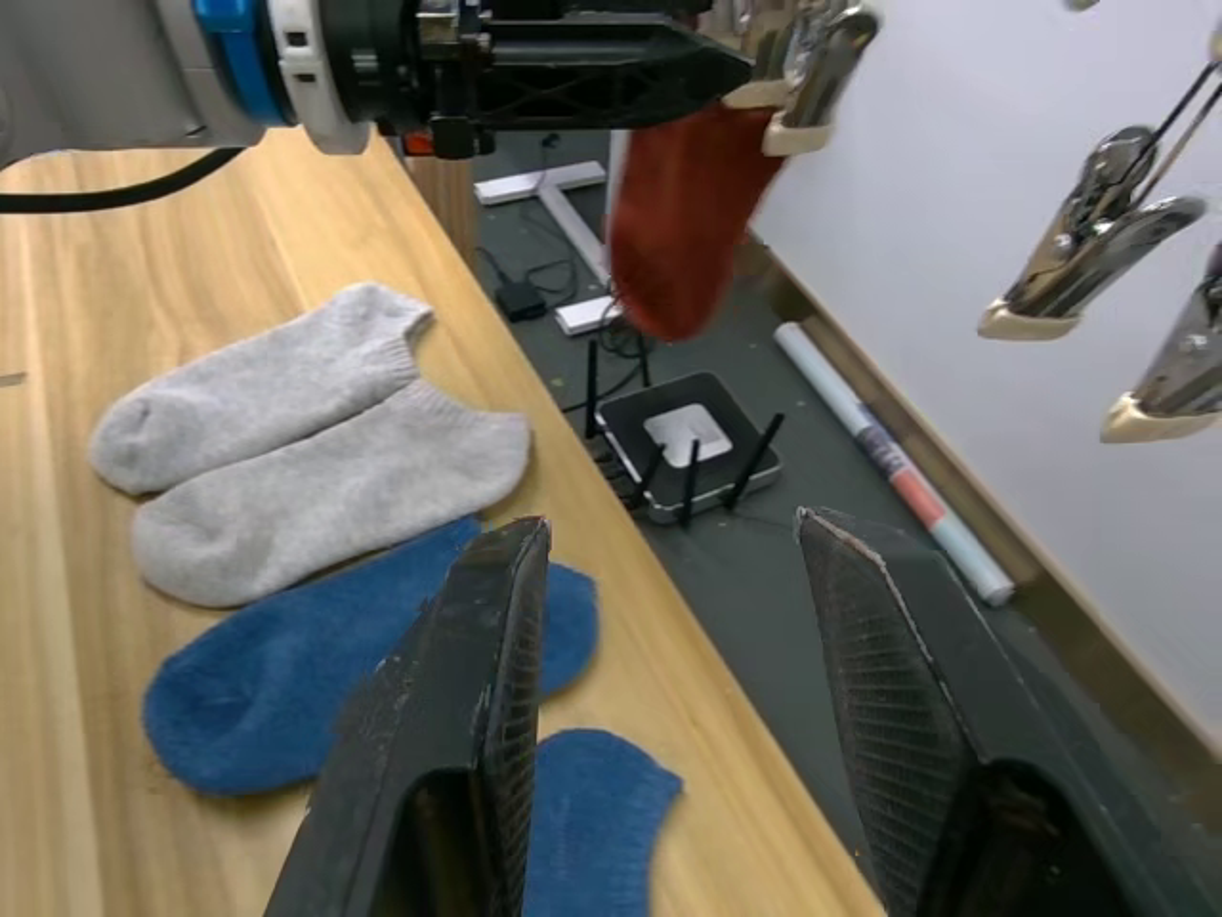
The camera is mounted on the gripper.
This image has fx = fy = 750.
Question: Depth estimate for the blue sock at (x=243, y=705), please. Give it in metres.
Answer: 0.287 metres

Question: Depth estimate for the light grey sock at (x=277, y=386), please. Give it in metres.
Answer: 0.396 metres

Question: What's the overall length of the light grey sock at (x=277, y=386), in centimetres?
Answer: 18.7 centimetres

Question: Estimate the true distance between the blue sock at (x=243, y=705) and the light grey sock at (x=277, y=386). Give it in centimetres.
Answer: 17.6 centimetres

